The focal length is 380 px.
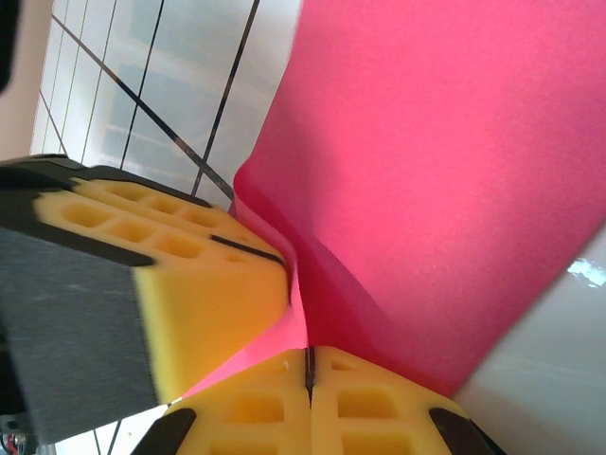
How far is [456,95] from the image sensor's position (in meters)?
0.079

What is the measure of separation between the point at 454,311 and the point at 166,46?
196mm

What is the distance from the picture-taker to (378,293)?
3.55 inches

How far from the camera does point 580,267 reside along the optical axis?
0.201ft

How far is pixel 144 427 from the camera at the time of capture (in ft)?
0.611

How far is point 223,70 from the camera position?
0.497 feet

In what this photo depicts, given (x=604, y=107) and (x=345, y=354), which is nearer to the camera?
(x=604, y=107)

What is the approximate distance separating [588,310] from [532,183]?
0.076ft

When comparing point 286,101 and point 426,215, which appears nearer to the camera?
point 426,215

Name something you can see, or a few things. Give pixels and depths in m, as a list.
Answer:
- paper [445,180]: 0.080 m

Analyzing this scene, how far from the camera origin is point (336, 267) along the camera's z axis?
0.330ft

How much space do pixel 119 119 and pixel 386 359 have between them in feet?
0.781

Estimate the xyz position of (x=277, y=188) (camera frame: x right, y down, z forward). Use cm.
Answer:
(-0.8, -1.4, 12.1)

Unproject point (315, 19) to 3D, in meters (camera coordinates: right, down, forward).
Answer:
(0.004, -0.064, 0.113)

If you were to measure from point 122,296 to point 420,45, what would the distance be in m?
0.086

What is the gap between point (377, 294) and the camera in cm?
9.0

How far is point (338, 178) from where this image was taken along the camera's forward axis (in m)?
0.102

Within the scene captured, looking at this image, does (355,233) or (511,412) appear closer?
(511,412)
